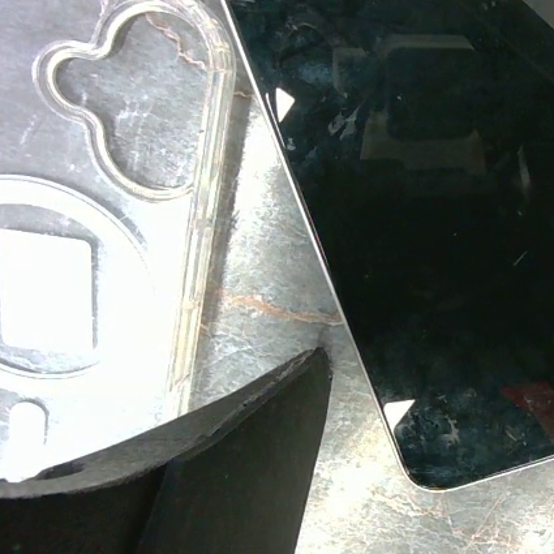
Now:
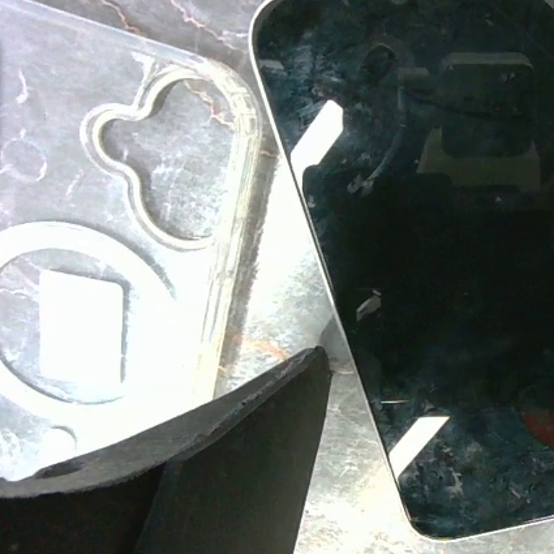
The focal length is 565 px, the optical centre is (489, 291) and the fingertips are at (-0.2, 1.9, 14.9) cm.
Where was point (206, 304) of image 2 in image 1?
[185, 258]
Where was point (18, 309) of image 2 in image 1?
out of view
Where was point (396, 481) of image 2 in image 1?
[392, 433]
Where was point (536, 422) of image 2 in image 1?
[530, 363]
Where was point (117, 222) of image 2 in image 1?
[80, 172]
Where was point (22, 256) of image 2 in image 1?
out of view
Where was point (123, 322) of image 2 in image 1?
[92, 282]
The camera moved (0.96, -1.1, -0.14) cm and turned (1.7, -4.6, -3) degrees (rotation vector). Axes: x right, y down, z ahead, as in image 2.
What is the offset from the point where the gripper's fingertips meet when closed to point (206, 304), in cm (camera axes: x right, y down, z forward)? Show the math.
Same point in image 1: (185, 258)
Lens distortion: small
Corrected for the turn = (185, 258) rotated by (-1.7, 4.6, 3) degrees = (243, 262)
Shift in y = 262 - 304 = -42 px
Pixels from centre = 262 - 291 = -29 px
Depth = (focal length · move down - pixels from centre · move ahead) / shift = (565 · (-1.1) - (-29) · (-0.14)) / (-42) = (-621.5 - 4.06) / (-42) = -625.56 / (-42) = 14.9 cm
Right of the camera = (x - centre x) · depth / focal length = (206 - 489) · 14.9 / 565 = -7.5 cm
Down from the camera = (y - centre y) · depth / focal length = (304 - 291) · 14.9 / 565 = 0.3 cm
Offset = (right, down, depth) - fingertips = (-7.5, 0.3, 14.9) - (-0.2, 1.9, 14.9) = (-7.3, -1.6, 0.0) cm
Between the fingers? no
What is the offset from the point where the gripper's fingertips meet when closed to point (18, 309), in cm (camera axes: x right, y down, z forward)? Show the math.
Same point in image 1: out of view, so can't triangulate
Estimated depth ≈ 14.3 cm
Right of the camera ≈ -12.1 cm
Down from the camera ≈ 0.5 cm
Offset = (right, down, depth) - fingertips = (-12.1, 0.5, 14.3) - (-0.2, 1.9, 14.9) = (-11.9, -1.4, -0.6) cm
Between the fingers? no
